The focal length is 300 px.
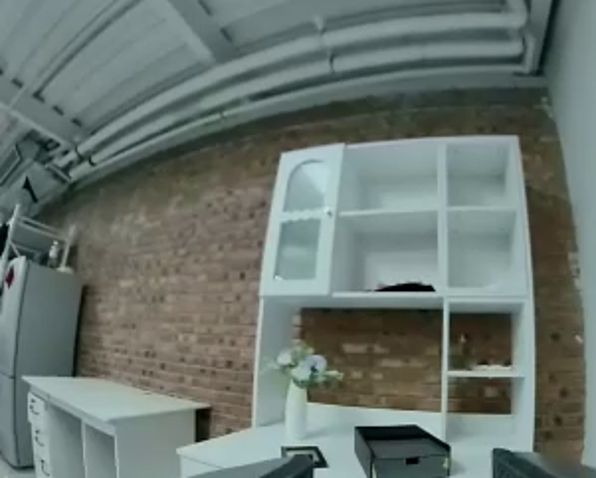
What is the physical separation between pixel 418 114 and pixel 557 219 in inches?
35.77

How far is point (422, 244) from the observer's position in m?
1.171

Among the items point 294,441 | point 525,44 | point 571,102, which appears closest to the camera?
point 294,441

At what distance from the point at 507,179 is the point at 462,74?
2.691 ft

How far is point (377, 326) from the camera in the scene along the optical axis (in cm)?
119.0

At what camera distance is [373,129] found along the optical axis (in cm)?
160.5

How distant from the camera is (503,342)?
91.8 cm

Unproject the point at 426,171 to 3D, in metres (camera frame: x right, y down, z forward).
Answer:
(0.543, -0.316, 1.245)

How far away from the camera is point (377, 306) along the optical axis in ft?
3.739

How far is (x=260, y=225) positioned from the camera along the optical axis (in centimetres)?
169.7

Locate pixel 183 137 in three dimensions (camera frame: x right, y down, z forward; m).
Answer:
(-0.886, -0.773, 2.383)

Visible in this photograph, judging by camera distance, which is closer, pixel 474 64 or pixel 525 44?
pixel 525 44

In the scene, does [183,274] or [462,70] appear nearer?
[462,70]

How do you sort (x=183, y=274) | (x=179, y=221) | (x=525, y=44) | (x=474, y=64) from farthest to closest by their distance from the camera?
(x=179, y=221)
(x=183, y=274)
(x=474, y=64)
(x=525, y=44)

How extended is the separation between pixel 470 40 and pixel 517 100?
411mm

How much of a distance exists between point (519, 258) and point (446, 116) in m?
0.966

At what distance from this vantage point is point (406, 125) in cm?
152.1

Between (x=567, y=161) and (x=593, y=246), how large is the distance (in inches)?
19.32

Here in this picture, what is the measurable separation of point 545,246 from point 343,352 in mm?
996

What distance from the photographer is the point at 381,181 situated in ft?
4.517

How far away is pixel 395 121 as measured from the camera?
1.565 meters

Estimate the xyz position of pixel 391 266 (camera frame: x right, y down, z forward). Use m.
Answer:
(0.380, 0.108, 1.201)

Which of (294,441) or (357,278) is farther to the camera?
(357,278)
